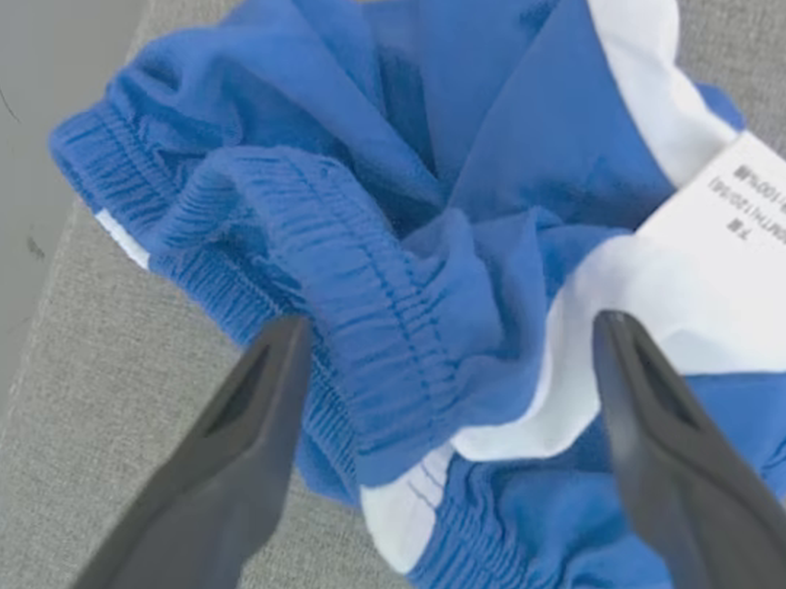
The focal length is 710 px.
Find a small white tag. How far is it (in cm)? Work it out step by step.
Pixel: (747, 198)
Edge pixels: (697, 174), (766, 249)
Span in pixels = sqrt((766 - 697)^2 + (249 - 174)^2) = 102 px
Physical span: about 1.8 cm
Depth = focal length * physical span / span in pixels = 710 * 1.8 / 102 = 12.5 cm
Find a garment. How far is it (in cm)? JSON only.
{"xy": [300, 188], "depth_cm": 12.2}
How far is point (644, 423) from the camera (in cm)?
8.5
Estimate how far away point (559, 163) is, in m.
0.148
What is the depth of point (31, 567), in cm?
22.6
